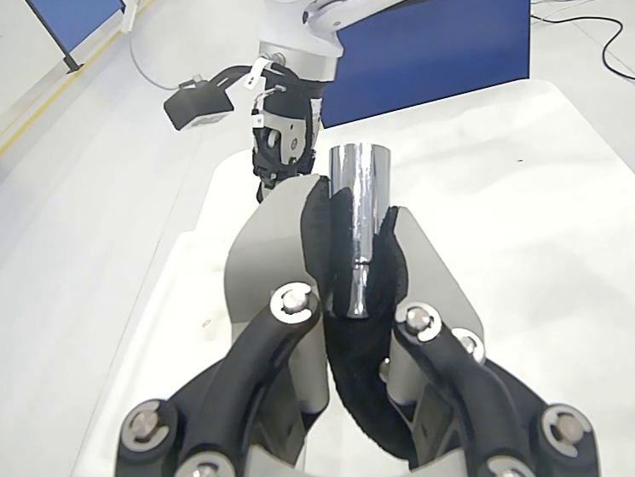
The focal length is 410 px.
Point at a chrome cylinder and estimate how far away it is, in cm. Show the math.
Location: (357, 169)
Edge pixels: (359, 143), (359, 317)
Apparent size = 317 − 143 = 174 px
True size ≈ 5.4 cm
Depth = focal length × true size / apparent size = 410 × 5.4 / 174 = 12.7 cm
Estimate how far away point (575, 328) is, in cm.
36.6
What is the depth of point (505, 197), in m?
0.506
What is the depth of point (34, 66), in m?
3.375
